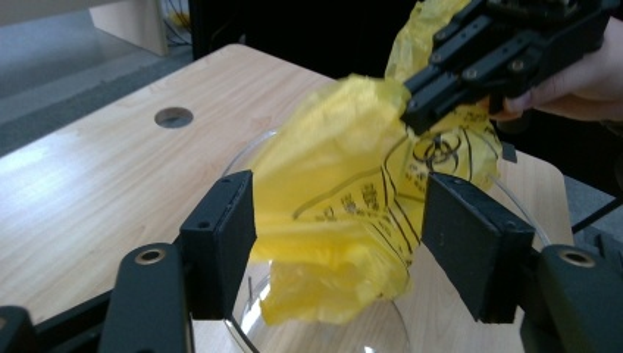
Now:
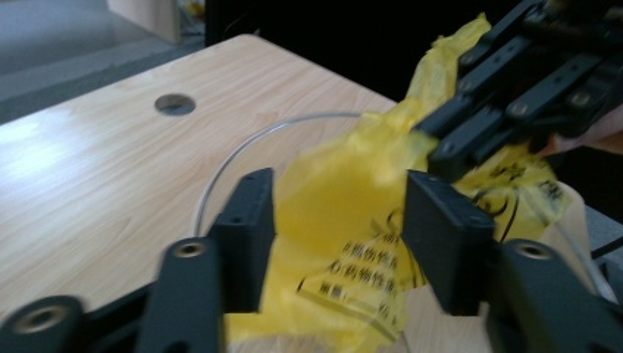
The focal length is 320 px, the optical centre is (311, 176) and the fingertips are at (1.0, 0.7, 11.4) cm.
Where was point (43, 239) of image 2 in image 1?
[68, 250]
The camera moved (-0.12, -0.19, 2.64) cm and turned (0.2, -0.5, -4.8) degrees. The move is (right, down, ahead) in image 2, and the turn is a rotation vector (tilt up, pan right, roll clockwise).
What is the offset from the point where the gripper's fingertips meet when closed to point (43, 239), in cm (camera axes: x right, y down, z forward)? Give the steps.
Same point in image 1: (68, 250)
Lens distortion: small
Corrected for the turn = (68, 250) rotated by (-0.2, 0.5, 4.8) degrees = (67, 230)
Parallax in x = 67 − 43 = 24 px
Pixels from centre = 67 − 311 = -244 px
Depth = (focal length × move right − pixels from centre × move ahead) ÷ parallax = (320 × (-0.12) − (-244) × 2.64) ÷ 24 = (-38.4 − (-644.16)) ÷ 24 = 605.76 ÷ 24 = 25.2 cm
Right of the camera ≈ -21.4 cm
Down from the camera ≈ 5.0 cm
From the fingertips = (right, down, depth) − fingertips = (-21.4, 5.0, 25.2) − (1.0, 0.7, 11.4) = (-22.4, 4.3, 13.8) cm
Would the fingertips close on that exact spot? no
